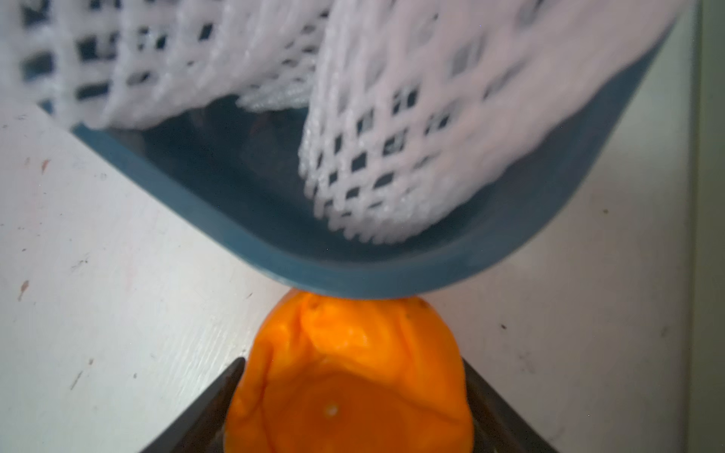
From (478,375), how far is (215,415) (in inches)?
3.13

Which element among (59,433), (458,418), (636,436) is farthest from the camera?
(59,433)

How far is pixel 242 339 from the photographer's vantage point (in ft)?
0.385

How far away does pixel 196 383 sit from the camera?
0.118m

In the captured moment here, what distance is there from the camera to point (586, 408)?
98mm

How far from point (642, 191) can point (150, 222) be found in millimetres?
222

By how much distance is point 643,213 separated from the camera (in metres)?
0.102

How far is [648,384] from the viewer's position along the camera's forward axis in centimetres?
9.6

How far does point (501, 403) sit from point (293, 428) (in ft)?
0.186

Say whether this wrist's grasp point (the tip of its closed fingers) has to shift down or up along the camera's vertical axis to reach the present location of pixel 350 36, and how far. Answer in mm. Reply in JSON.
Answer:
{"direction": "up", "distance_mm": 86}

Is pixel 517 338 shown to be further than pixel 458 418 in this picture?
Yes

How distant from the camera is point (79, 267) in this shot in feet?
0.431

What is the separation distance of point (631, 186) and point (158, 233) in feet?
0.703

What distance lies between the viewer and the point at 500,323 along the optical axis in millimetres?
105

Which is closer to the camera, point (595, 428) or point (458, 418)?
point (458, 418)

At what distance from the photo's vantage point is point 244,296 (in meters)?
0.119

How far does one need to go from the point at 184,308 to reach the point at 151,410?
4.6cm

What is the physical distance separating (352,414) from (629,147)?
14.5 cm

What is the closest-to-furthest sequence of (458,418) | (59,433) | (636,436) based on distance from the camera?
1. (458,418)
2. (636,436)
3. (59,433)

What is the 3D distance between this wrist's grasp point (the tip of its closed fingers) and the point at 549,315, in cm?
8.3

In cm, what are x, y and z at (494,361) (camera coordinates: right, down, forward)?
(5.9, 5.2, 10.4)

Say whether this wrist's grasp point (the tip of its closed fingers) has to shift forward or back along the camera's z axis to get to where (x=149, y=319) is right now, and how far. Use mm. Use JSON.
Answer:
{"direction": "forward", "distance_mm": 29}

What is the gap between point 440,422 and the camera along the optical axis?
0.206 feet

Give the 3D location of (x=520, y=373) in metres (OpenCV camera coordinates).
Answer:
(0.069, 0.055, 0.102)

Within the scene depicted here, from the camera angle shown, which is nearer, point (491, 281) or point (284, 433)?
point (284, 433)

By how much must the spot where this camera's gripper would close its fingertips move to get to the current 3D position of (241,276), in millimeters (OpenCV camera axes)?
(-52, -29, 25)

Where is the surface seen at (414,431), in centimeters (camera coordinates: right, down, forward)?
(1.6, 4.7, 6.3)
